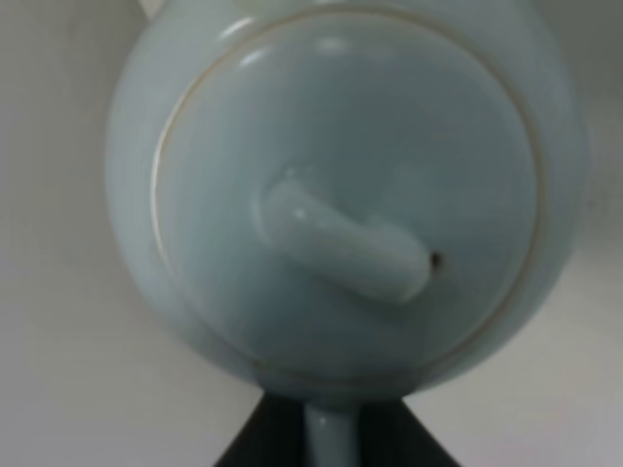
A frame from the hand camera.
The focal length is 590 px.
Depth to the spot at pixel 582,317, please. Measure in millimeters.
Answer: Around 176 mm
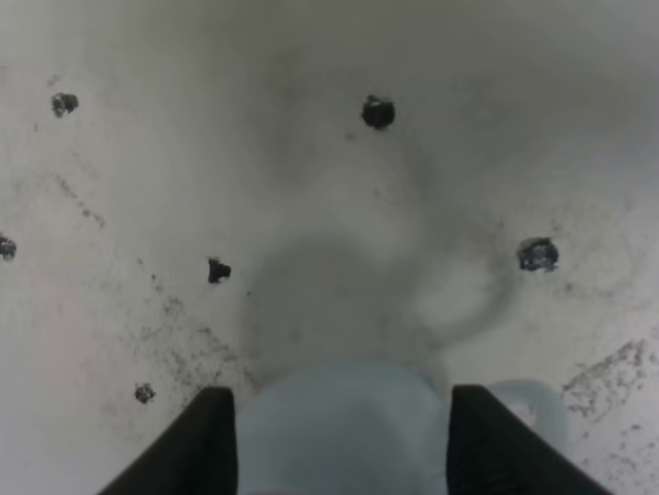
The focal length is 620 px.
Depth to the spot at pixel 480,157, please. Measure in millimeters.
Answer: Around 175 mm
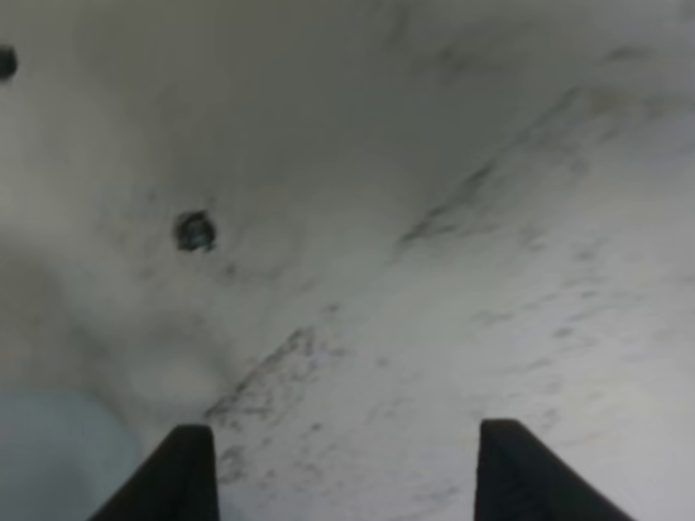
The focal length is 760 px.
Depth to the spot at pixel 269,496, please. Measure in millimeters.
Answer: Around 202 mm
